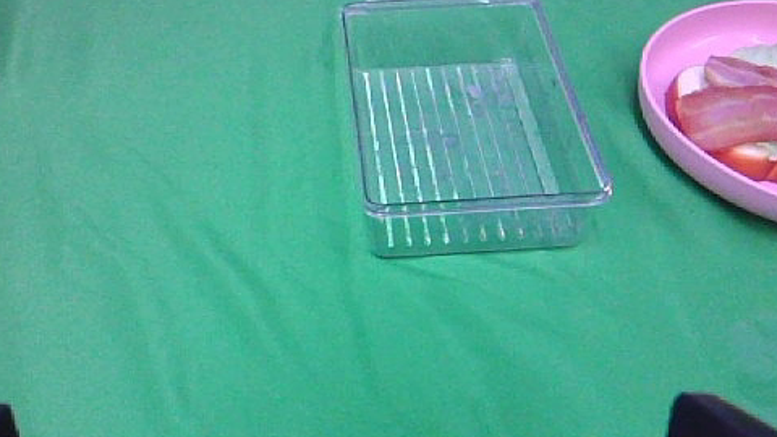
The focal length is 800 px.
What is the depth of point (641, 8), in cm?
61.2
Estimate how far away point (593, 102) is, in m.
0.544
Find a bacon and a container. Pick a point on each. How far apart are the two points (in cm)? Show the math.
Bacon: at (774, 110), depth ≈ 49.2 cm
Container: at (475, 224), depth ≈ 46.1 cm
Difference in the image plane ≈ 20.0 cm
Depth difference = 49.2 − 46.1 = 3.1 cm
Distance = √(difference in the image plane² + depth difference²) = √(20.0² + 3.1²) = 20.2 cm
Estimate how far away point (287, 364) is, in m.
0.414
